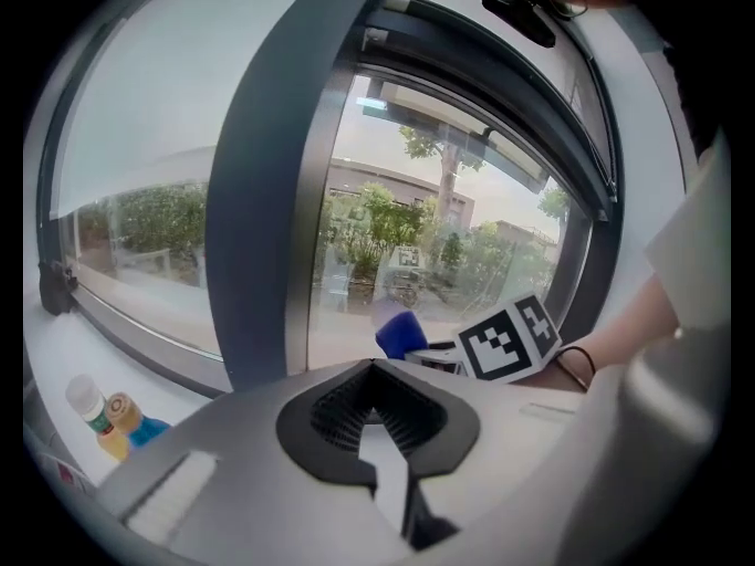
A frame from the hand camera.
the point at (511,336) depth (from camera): 11.1 cm.
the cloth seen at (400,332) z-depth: 25.3 cm.
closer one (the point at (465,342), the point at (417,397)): The point at (417,397).
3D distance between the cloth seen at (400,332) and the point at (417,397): 18.9 cm.
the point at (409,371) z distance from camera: 8.8 cm.
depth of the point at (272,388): 6.5 cm.
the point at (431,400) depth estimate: 6.1 cm.
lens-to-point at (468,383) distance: 6.8 cm.
